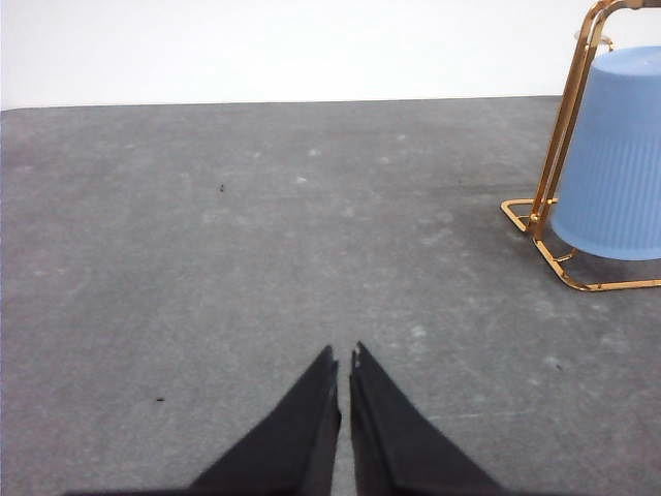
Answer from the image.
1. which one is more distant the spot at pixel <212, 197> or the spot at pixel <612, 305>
The spot at pixel <212, 197>
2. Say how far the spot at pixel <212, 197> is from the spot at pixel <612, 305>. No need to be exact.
Approx. 34 centimeters
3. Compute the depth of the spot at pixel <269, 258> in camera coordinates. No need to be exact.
Approx. 36 centimeters
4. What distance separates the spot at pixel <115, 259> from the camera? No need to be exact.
Approx. 36 centimeters
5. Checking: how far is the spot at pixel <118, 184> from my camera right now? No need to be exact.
Approx. 46 centimeters
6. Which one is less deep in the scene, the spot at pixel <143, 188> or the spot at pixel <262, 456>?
The spot at pixel <262, 456>
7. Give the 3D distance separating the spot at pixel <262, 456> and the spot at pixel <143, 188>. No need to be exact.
Approx. 43 centimeters
